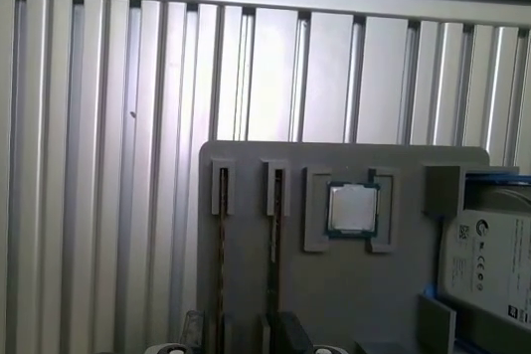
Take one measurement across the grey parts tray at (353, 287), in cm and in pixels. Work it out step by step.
Physical size ≈ 17.1 cm
Edges: (198, 257), (436, 262)
Size in pixels = √((436 - 198)² + (262 - 257)²) = 238 px
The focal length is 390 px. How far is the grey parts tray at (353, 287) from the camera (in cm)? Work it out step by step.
Depth = focal length · physical size / size in pixels = 390 · 17.1 / 238 = 28.0 cm
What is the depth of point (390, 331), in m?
0.284
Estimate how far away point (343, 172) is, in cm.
27.2
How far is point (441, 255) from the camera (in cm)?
27.3
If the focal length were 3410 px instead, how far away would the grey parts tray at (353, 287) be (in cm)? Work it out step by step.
Depth = focal length · physical size / size in pixels = 3410 · 17.1 / 238 = 245.0 cm
